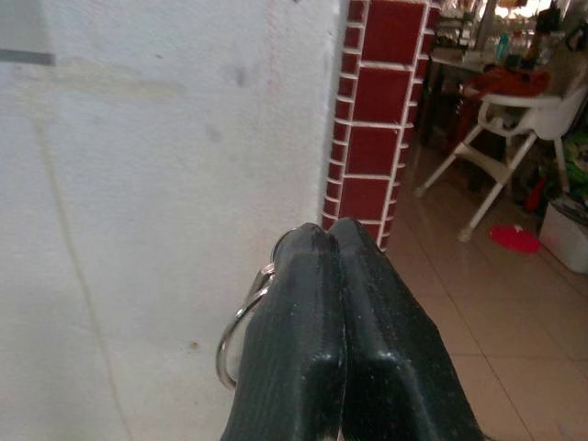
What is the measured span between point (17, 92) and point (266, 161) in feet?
0.87

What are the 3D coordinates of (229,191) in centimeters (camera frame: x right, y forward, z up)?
(-7.3, 42.9, 2.9)

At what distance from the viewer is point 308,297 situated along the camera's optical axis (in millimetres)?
65

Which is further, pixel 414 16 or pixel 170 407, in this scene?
pixel 170 407

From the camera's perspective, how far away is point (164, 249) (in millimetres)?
468

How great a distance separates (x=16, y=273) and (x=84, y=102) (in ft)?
0.88

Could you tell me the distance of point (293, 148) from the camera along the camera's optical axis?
1.329 feet

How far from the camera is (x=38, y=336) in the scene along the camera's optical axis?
1.777 ft

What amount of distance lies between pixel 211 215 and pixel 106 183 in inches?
4.97

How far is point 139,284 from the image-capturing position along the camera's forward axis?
494mm

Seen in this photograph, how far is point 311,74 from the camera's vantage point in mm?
370

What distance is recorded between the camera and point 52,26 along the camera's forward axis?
35.0 centimetres

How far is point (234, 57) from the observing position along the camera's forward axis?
0.36 metres

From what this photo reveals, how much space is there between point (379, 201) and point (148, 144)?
10.29 inches

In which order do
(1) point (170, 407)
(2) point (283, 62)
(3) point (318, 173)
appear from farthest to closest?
(1) point (170, 407)
(3) point (318, 173)
(2) point (283, 62)

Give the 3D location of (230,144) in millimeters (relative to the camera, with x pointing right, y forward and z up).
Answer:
(-68, 404, 79)

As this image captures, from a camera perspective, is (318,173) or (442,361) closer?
(442,361)

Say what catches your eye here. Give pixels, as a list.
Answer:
- thin silver key ring (241, 324)
